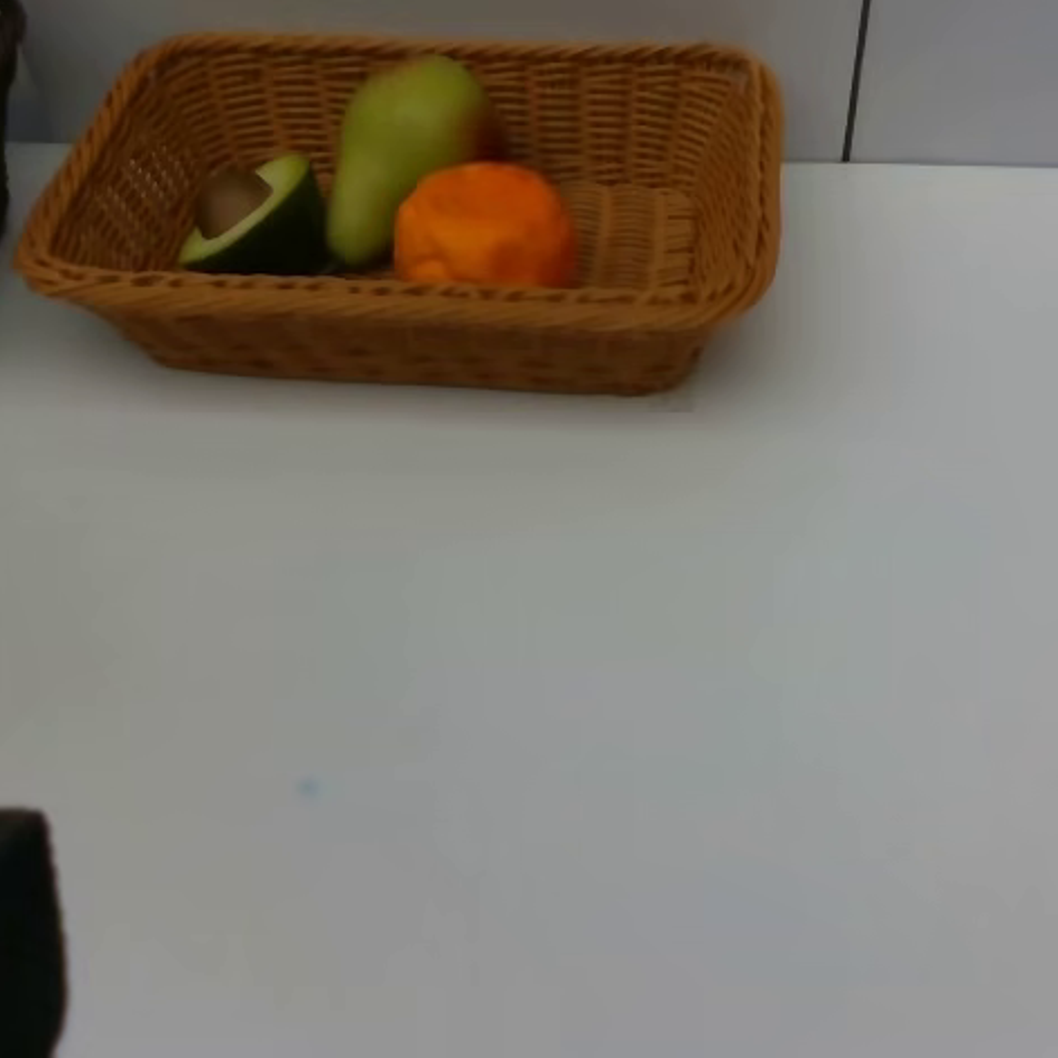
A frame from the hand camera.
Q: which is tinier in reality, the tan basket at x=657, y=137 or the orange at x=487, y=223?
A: the orange
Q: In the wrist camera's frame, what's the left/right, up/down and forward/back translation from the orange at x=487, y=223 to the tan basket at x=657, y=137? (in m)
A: right 0.074 metres; up 0.061 metres; forward 0.098 metres
